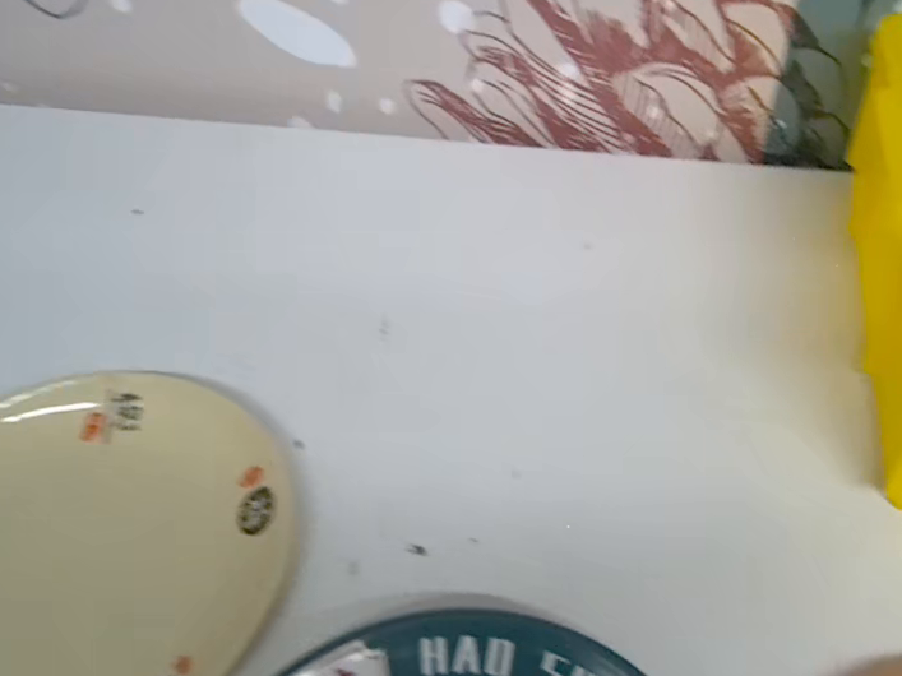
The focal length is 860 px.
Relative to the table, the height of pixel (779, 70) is 0.048 meters.
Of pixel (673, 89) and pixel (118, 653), pixel (673, 89) is higher.
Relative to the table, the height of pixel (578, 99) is 0.021 meters.
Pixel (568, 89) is 0.026 meters above the table.
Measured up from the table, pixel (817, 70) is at 0.050 meters.
